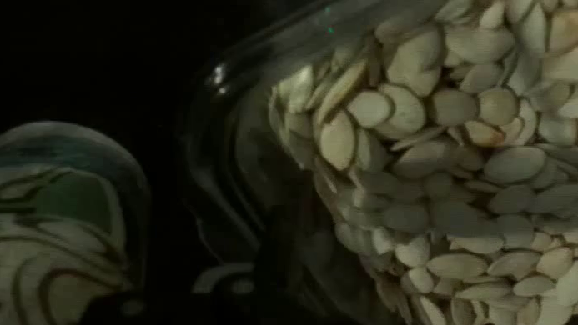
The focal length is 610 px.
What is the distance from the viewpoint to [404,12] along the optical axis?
0.16 meters

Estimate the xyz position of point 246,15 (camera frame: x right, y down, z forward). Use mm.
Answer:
(-13, -47, 196)

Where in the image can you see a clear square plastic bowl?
(360, 27)

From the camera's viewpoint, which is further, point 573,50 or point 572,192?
point 572,192

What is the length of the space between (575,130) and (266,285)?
0.12 m

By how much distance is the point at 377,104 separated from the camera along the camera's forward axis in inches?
6.77

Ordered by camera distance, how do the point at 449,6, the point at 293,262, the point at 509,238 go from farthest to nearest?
the point at 509,238, the point at 449,6, the point at 293,262

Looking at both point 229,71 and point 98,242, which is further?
point 98,242

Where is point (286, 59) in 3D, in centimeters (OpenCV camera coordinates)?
(0.0, -2.3, 13.6)

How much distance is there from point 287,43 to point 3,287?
0.262ft

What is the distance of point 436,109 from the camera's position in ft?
0.58

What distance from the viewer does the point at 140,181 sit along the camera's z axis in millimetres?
218

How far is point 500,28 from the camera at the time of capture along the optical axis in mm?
166

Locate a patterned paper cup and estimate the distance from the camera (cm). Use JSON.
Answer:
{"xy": [18, 241], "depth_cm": 15.2}

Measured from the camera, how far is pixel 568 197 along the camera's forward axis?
20.0cm

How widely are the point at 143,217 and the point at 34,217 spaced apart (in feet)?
0.17

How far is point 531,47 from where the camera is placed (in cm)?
17.0

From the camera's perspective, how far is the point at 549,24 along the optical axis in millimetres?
165
